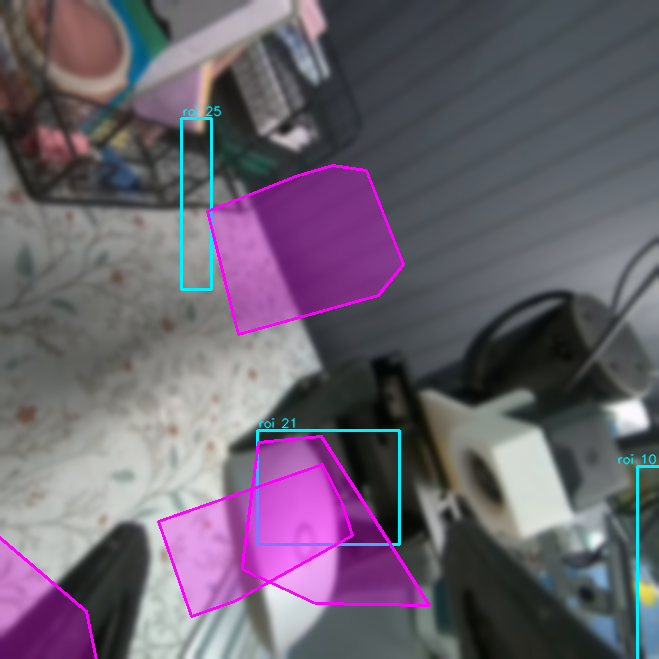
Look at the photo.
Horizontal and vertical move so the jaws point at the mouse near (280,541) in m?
left: 0.00 and down: 0.02
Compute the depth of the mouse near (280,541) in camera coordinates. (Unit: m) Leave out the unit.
0.12
